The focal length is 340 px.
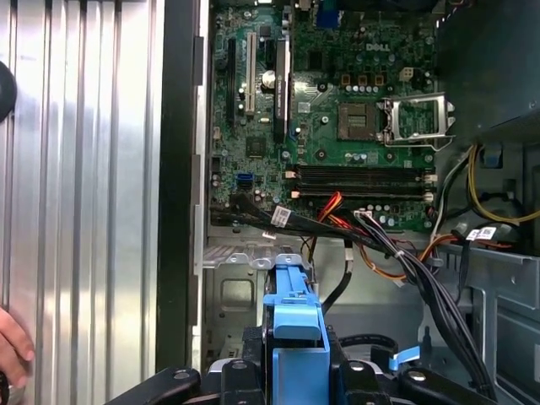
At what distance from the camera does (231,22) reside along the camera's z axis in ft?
1.200

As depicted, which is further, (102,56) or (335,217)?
(102,56)

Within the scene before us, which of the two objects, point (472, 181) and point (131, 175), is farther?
point (131, 175)

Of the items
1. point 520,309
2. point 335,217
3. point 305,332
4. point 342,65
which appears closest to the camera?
point 305,332

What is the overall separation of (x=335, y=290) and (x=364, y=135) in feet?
0.550

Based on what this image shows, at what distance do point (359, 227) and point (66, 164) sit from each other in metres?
0.327

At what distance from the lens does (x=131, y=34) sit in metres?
0.379

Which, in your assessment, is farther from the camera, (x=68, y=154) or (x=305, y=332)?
(x=68, y=154)

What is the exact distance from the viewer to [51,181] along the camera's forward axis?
0.375 metres

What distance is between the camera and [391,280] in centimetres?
37.9

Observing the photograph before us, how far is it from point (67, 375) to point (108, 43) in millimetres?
381

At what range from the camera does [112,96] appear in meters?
0.377

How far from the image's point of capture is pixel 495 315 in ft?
0.866

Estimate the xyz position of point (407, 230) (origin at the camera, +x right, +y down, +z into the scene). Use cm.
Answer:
(15.2, 2.7, 36.6)

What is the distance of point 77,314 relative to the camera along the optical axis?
37.4 cm

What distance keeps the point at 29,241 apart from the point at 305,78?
35.8 cm

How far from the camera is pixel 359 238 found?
0.996ft

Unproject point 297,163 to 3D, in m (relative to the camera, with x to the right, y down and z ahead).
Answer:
(0.032, -0.046, 0.363)

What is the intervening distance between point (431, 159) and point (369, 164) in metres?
0.068

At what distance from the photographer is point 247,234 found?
372mm

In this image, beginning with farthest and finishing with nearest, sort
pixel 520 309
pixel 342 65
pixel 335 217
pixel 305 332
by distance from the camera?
1. pixel 342 65
2. pixel 335 217
3. pixel 520 309
4. pixel 305 332

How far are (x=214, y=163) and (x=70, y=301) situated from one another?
22.7cm

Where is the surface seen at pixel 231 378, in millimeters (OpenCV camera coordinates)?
(-11, 53, 102)
